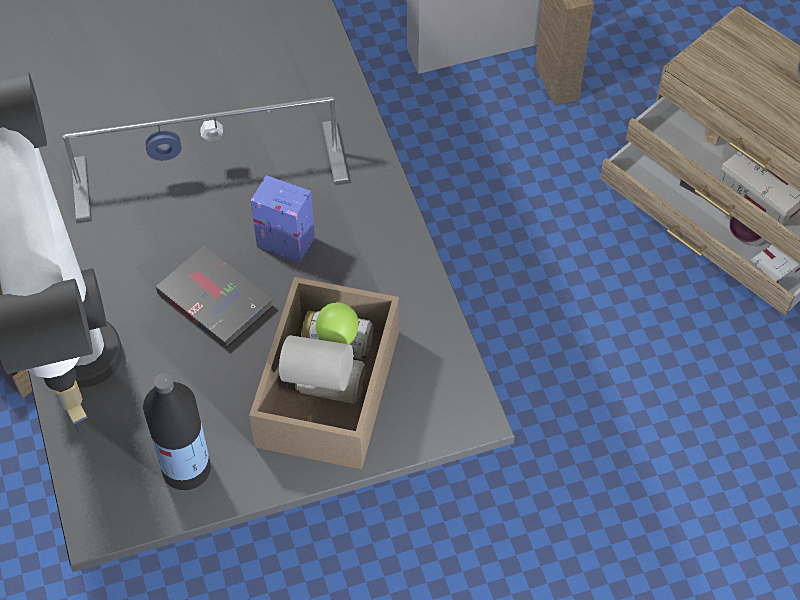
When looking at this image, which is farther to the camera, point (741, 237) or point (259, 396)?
point (741, 237)

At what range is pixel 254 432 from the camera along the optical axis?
260.1cm

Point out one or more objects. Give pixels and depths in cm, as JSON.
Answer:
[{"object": "bottle", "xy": [177, 433], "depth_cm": 242.9}, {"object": "mug", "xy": [316, 362], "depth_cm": 255.9}]

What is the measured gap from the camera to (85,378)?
8.830 ft

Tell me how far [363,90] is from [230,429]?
852 millimetres

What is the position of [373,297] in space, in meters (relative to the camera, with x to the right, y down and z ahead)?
(-0.049, -0.005, 2.687)

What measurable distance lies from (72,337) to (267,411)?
73.0 centimetres

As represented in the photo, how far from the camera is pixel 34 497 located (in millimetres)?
3579

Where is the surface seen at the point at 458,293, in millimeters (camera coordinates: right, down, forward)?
(157, -17, 3912)

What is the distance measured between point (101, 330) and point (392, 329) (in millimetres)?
551

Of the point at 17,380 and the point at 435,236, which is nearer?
the point at 17,380

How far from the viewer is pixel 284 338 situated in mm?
2674

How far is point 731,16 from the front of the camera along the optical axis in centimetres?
386.1

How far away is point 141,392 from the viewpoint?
8.900 ft

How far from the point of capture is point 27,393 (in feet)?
12.22

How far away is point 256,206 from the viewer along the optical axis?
9.109 ft

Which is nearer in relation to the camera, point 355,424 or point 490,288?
point 355,424

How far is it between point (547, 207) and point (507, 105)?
1.264 ft
